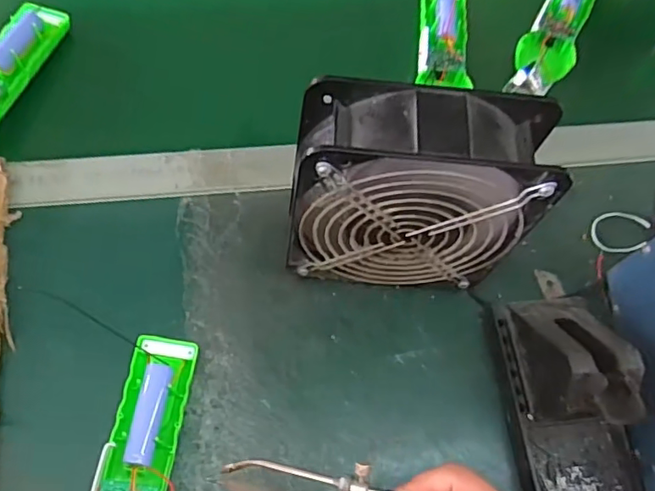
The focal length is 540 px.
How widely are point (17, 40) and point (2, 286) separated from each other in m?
0.224

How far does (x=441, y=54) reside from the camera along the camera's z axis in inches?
20.40

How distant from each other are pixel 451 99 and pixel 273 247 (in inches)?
6.88

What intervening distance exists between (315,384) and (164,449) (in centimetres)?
11.5

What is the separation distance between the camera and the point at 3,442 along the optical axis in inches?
12.83

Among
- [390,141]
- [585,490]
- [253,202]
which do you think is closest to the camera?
[390,141]

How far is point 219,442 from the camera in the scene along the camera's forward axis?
0.347 meters

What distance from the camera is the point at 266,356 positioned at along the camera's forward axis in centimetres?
38.1

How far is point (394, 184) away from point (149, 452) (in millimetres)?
218

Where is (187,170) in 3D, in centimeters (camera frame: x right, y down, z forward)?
(-11.7, -5.9, 44.8)

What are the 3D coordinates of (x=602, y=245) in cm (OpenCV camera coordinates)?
(22.5, 0.4, 46.8)

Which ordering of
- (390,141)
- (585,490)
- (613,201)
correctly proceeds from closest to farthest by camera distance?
1. (390,141)
2. (585,490)
3. (613,201)

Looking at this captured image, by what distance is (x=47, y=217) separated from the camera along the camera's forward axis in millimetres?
411

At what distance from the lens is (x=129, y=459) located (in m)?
0.305

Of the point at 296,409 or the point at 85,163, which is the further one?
the point at 85,163

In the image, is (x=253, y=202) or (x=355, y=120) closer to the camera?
(x=355, y=120)

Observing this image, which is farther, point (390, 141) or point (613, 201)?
point (613, 201)

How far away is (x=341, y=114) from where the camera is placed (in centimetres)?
32.6

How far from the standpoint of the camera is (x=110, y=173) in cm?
44.1

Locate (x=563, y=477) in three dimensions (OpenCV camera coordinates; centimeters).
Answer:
(16.2, 16.2, 36.2)

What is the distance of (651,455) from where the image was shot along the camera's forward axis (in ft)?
1.178

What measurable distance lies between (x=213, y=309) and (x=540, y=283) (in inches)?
10.22

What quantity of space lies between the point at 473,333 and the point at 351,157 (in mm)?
192
